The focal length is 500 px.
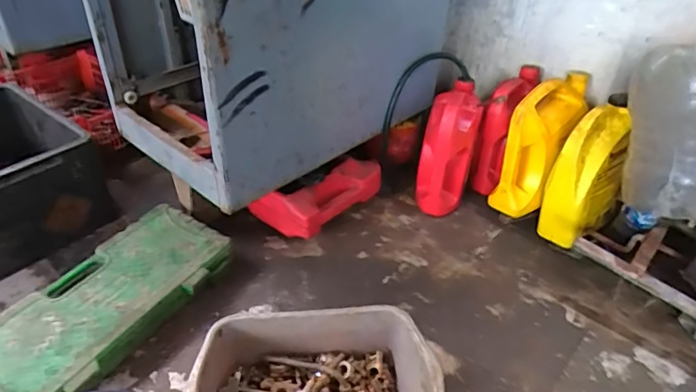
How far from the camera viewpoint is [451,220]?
1134mm

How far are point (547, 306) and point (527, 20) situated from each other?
587 mm

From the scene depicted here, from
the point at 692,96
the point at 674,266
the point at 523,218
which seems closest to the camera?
the point at 692,96

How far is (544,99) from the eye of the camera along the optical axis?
1004 millimetres

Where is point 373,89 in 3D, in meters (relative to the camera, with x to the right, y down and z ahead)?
(0.051, -0.209, 0.987)

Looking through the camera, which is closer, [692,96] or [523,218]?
[692,96]

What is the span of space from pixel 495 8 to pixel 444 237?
19.82 inches

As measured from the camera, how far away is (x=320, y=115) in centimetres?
92.9

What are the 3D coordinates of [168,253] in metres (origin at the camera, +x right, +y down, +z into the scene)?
(-0.331, 0.105, 0.926)

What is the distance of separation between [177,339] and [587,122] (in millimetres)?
846

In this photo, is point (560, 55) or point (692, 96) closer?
point (692, 96)

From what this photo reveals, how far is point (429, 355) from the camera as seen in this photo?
0.73 metres

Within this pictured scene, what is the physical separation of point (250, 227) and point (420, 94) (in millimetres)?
473

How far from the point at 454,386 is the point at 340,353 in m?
0.20

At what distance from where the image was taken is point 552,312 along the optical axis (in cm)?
96.1

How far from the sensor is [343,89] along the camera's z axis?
3.065 feet

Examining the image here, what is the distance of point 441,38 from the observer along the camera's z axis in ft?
3.86

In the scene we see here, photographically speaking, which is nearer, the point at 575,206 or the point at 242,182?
the point at 242,182

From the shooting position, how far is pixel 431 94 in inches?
44.13

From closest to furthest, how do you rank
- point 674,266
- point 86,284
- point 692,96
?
point 692,96 < point 86,284 < point 674,266

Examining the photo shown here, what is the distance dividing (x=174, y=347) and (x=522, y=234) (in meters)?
0.75

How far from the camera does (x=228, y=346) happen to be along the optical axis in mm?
779

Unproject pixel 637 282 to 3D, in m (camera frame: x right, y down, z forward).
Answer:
(0.503, 0.149, 0.873)
